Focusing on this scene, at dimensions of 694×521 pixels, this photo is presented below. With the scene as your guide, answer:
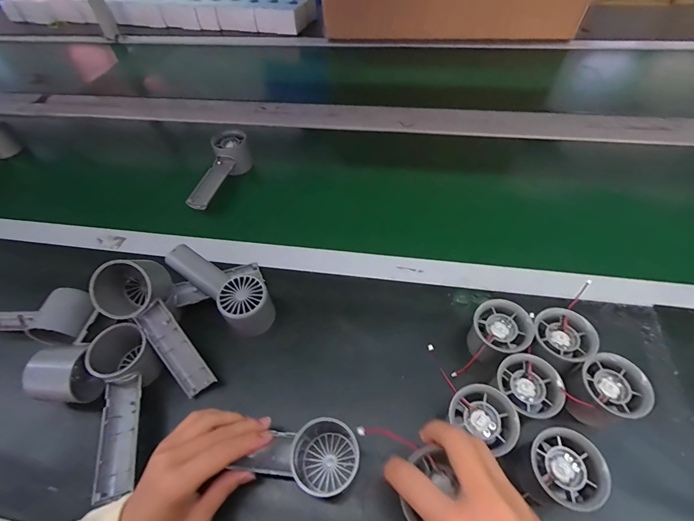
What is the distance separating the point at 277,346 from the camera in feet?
1.30

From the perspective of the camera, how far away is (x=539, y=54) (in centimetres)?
96.0

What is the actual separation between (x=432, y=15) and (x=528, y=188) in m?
0.57

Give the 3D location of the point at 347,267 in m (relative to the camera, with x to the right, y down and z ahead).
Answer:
(0.001, 0.009, 0.458)

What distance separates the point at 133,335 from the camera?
0.39 m

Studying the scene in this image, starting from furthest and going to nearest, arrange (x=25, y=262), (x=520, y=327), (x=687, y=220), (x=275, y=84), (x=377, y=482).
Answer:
(x=275, y=84)
(x=687, y=220)
(x=25, y=262)
(x=520, y=327)
(x=377, y=482)

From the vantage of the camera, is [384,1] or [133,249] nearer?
[133,249]

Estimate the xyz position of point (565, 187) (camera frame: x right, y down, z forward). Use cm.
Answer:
(42.6, -14.2, 68.2)

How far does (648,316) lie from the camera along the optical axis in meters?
0.40

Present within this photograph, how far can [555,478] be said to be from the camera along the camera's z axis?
0.28m

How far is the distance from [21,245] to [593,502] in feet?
2.41

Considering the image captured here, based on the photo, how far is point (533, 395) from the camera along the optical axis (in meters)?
0.32

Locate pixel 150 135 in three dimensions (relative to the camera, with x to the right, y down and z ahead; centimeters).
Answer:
(-46.5, -29.5, 82.6)

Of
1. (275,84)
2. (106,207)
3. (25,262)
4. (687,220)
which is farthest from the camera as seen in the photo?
(275,84)

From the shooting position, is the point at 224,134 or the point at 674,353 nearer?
the point at 674,353

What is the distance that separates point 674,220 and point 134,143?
1124 millimetres

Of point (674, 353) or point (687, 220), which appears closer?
point (674, 353)

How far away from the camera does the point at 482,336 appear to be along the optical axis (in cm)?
35.6

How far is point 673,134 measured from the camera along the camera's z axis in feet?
1.96

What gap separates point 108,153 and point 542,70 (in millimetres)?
1155

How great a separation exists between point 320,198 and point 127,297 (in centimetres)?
44.7

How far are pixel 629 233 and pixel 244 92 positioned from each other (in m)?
1.18

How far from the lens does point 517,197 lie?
70.7 cm
